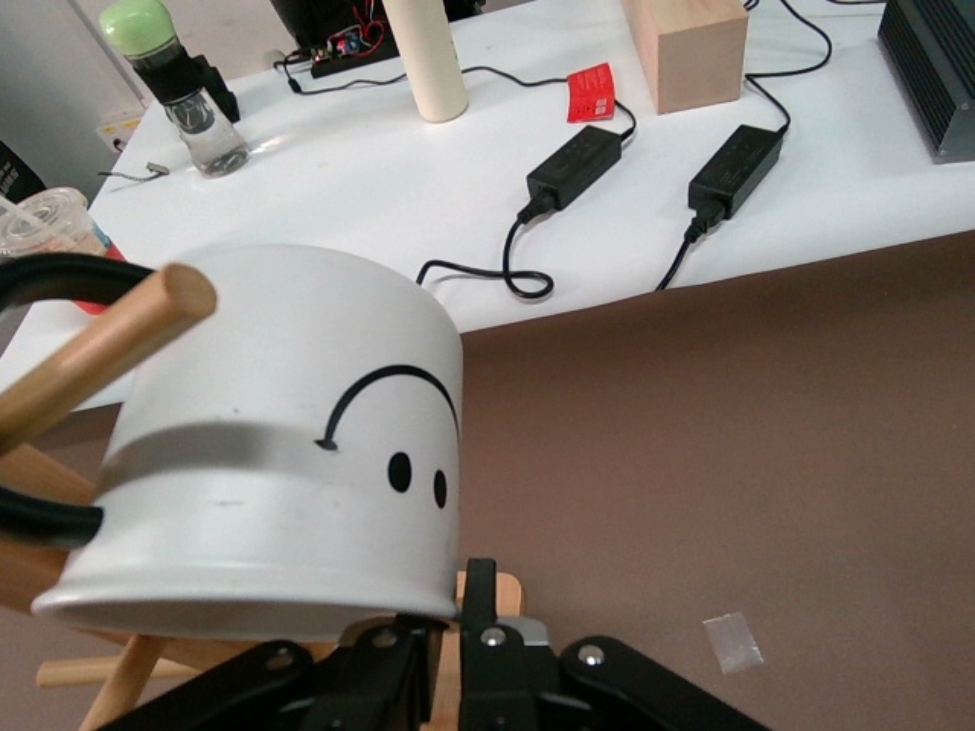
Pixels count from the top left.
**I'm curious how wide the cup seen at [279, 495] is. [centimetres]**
The cup seen at [279, 495] is roughly 7 cm across.

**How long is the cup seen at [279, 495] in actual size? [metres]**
A ruler laid along the cup seen at [279, 495] would read about 0.10 m.

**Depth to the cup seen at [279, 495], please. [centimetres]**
From the lens, the cup seen at [279, 495] is about 11 cm away.

